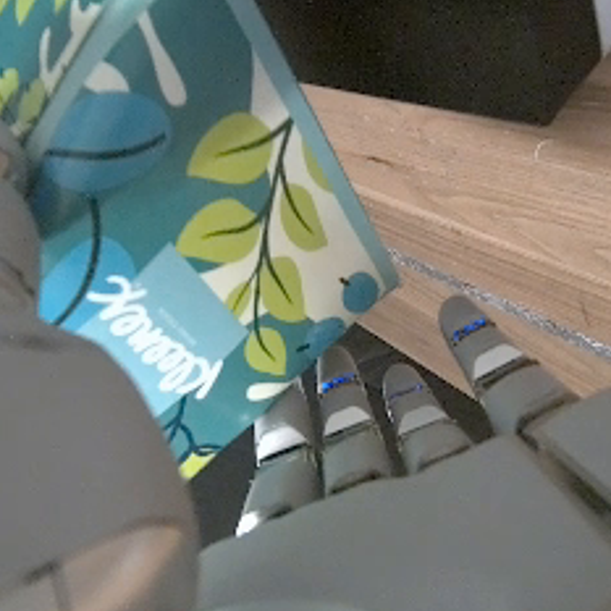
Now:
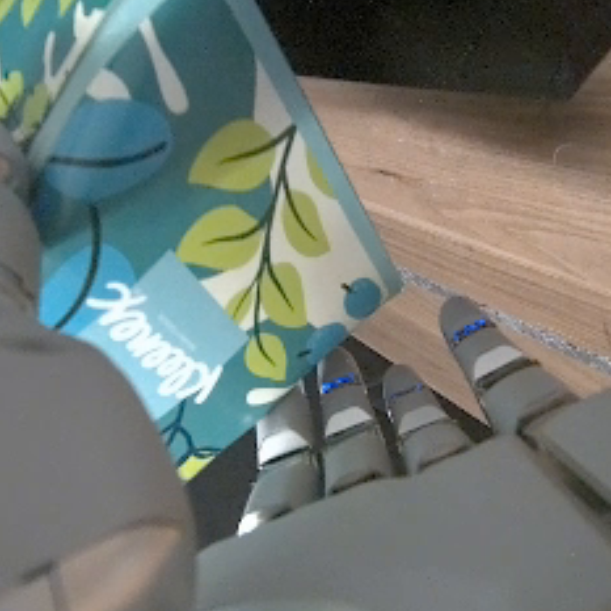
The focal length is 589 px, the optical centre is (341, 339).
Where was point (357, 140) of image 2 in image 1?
[349, 127]
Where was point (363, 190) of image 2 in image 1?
[355, 176]
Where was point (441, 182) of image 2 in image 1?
[431, 170]
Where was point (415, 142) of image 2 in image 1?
[406, 133]
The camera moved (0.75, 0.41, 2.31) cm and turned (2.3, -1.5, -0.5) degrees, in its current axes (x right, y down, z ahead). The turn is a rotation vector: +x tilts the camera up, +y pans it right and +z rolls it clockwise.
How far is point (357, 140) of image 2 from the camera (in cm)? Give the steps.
Same point in image 1: (349, 127)
Lens distortion: small, but non-square pixels can throw off triangulation
Depth by eye: about 40.8 cm
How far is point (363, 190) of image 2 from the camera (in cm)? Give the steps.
Same point in image 1: (355, 176)
Lens distortion: small, but non-square pixels can throw off triangulation
Depth by eye: about 46.5 cm
